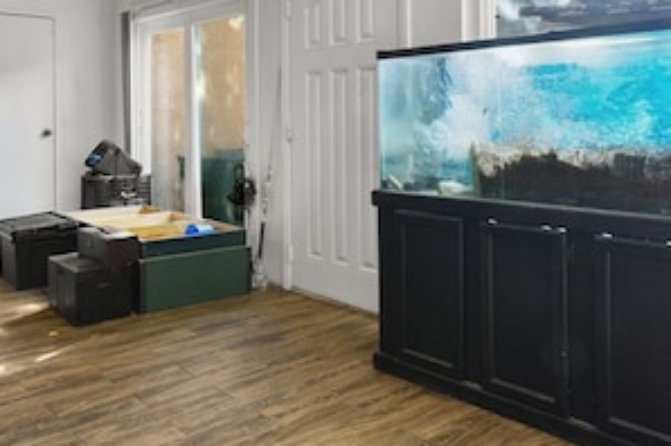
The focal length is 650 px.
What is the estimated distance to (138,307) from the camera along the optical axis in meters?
3.95

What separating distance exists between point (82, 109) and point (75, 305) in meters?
2.99

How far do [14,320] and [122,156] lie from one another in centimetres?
211

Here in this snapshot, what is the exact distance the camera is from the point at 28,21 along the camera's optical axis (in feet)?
18.1

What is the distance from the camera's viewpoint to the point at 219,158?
518 centimetres

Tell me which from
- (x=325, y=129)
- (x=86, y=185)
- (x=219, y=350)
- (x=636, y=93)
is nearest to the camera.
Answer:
(x=636, y=93)

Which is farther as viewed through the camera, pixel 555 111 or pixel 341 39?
pixel 341 39

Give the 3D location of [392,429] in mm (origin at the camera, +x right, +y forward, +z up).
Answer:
(206, 2567, -748)

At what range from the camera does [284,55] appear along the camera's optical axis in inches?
169

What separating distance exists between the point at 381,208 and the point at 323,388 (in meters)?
0.82

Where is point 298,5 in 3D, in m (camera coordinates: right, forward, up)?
(-0.25, 4.16, 1.46)

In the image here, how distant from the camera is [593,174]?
2332mm

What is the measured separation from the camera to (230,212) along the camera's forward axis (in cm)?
511

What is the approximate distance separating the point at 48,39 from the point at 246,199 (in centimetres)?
265

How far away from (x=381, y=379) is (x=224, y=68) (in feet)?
9.63

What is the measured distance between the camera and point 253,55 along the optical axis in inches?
180

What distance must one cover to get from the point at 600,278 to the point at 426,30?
1711 millimetres

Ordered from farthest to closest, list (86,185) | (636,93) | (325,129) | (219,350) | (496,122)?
(86,185) → (325,129) → (219,350) → (496,122) → (636,93)

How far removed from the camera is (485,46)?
2551 mm

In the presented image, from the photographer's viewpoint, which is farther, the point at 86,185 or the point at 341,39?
the point at 86,185

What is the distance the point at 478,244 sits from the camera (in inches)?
104

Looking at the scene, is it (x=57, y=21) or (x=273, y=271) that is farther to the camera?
(x=57, y=21)

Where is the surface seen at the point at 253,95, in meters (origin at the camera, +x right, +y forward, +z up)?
(-0.61, 4.65, 0.95)
